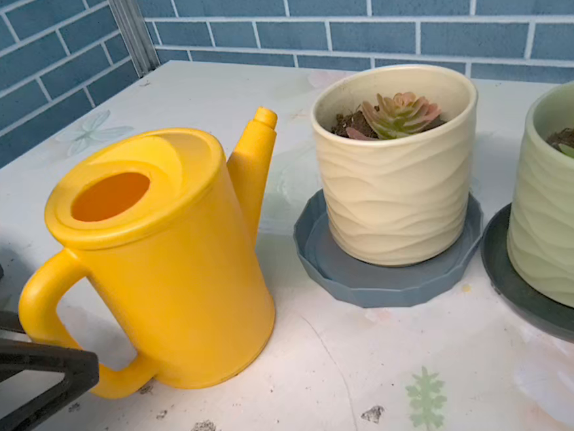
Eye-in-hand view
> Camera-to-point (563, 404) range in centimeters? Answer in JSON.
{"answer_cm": 22.3}
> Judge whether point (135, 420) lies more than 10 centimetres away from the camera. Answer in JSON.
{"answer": true}
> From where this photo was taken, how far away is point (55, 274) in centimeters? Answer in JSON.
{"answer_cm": 21.2}
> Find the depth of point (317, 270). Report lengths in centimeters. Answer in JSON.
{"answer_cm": 31.6}
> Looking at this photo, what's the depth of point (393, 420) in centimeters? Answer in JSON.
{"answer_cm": 23.6}
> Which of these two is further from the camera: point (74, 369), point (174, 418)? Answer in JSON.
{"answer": "point (174, 418)"}
